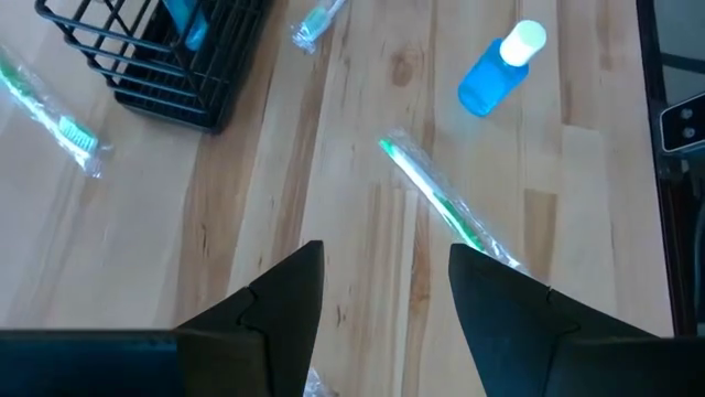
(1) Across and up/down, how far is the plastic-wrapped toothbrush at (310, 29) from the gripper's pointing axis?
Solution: Left by 1.9 inches, then up by 3.5 inches
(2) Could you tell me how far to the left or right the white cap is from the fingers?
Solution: Right by 4.0 inches
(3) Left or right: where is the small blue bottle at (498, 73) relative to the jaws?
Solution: Right
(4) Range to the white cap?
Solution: 9.1 inches
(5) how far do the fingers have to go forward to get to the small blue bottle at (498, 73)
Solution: 7.2 inches
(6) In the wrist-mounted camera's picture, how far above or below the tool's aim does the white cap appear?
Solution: Up by 2.9 inches
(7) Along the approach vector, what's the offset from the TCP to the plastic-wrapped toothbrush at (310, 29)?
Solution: 9.3 inches
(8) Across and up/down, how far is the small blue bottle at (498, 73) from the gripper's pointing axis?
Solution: Right by 3.8 inches, then up by 2.2 inches
